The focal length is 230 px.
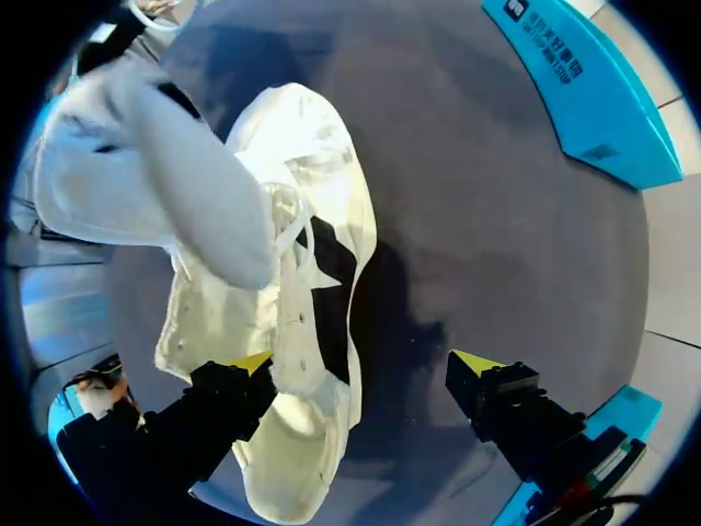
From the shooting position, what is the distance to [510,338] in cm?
18.0

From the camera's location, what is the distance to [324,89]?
0.561 feet

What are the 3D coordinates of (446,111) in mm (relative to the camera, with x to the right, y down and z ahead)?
(77, -151, 173)

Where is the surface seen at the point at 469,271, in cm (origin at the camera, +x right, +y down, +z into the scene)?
(8.6, 0.1, 17.8)

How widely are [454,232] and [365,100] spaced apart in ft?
0.479

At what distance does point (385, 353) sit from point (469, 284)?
0.296ft

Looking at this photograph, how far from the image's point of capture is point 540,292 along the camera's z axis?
179mm

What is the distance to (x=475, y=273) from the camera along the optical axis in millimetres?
178

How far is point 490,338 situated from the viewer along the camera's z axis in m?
0.180

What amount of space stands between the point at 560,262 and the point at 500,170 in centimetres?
11.6

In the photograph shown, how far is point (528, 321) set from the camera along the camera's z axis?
180 mm

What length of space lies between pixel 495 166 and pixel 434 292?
0.434 ft

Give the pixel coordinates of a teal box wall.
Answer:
(592, 92)

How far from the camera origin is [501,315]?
179mm

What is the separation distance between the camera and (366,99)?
0.564 ft
